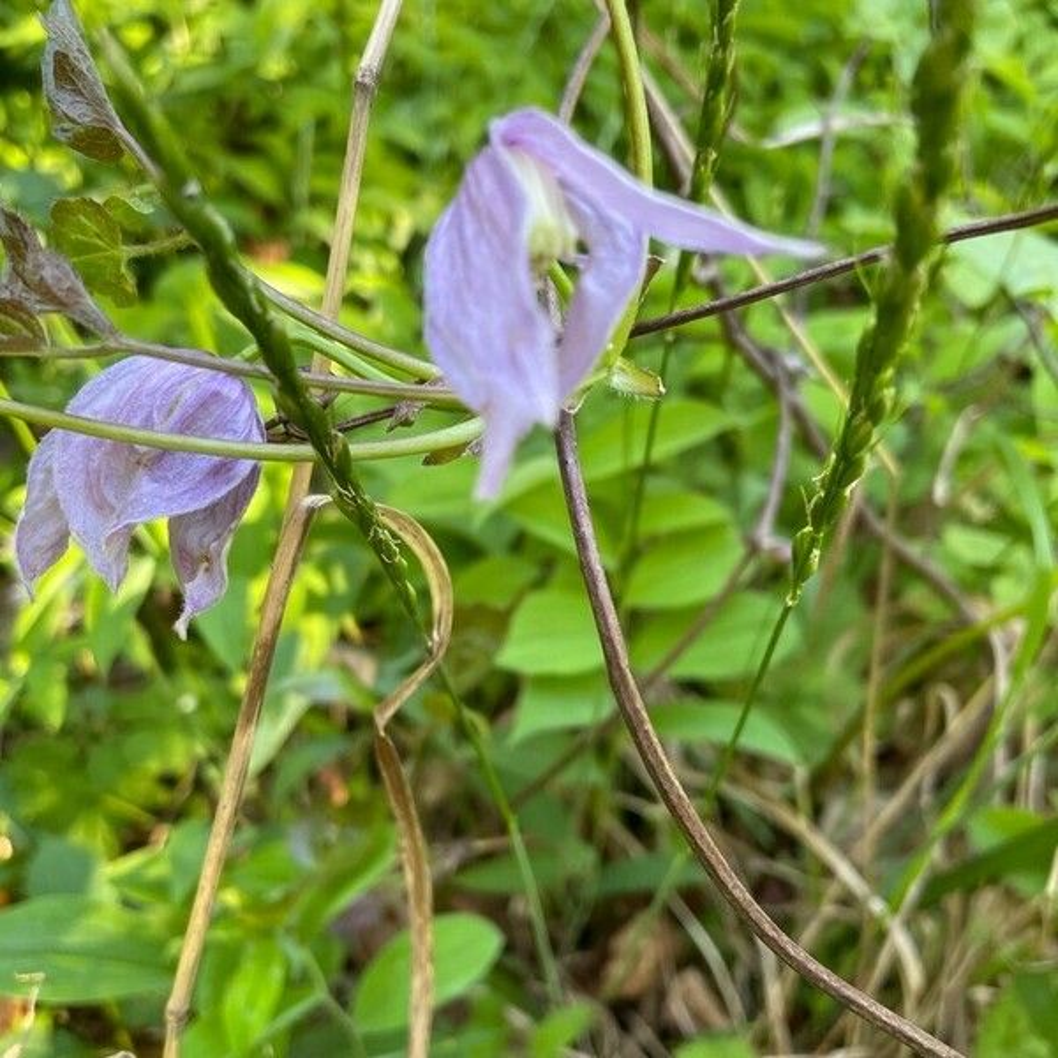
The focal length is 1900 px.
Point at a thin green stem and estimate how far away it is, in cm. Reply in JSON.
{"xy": [350, 335], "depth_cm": 19.2}
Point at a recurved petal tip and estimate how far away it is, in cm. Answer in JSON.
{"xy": [39, 519], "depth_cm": 20.1}
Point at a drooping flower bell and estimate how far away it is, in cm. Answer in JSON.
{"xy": [515, 254], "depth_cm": 16.1}
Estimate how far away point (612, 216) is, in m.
0.165
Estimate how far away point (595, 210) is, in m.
0.166
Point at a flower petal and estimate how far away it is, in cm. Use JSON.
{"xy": [491, 311], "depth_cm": 15.9}
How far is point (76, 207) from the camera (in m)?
0.193
